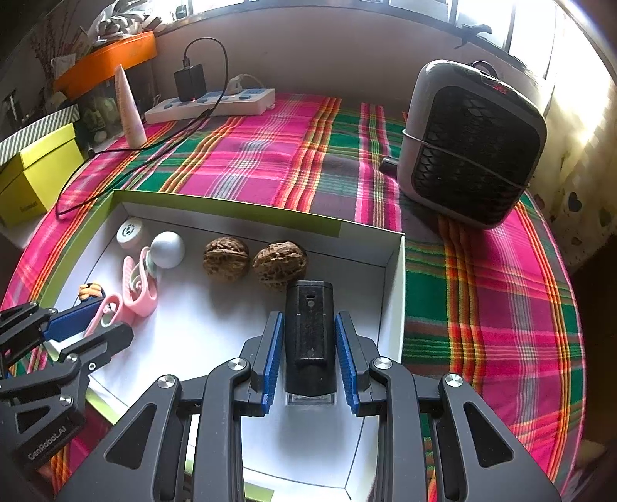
Query: Tell me which of point (190, 258) and point (230, 369) is more distant from the lens.
Result: point (190, 258)
Query: distance camera point (361, 385)
Report lengths in m.
Result: Depth: 0.071m.
Query: What's the camera's distance to point (432, 151)? Report lengths in m.
Result: 0.147m, roughly.
Query: Please report the distance between the lens and point (501, 205). Report lengths in m.
Result: About 0.144m.
Query: How far back from the lens is point (242, 281)? Report lengths in m.
Result: It's roughly 0.147m from the lens.
Query: what is distance of point (165, 163) to the camera
Report lengths in m.
Result: 0.233m.
Query: Length of the straight line joining point (361, 385) and point (165, 163)? Report lengths in m.
Result: Close to 0.294m.
